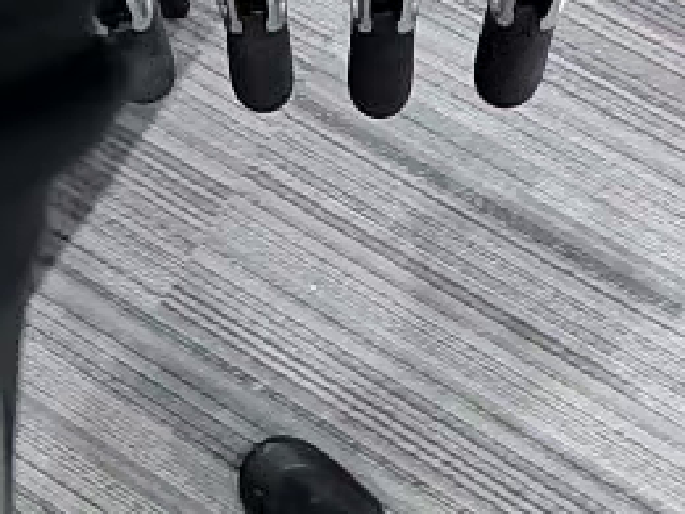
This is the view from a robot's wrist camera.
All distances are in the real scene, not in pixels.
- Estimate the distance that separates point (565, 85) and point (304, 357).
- About 11.2 inches
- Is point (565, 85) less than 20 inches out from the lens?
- Nope
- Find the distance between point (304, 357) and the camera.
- About 22.9 inches
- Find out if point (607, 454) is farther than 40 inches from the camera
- Nope
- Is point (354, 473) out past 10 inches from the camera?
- Yep
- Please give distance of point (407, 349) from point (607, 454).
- About 6.0 inches
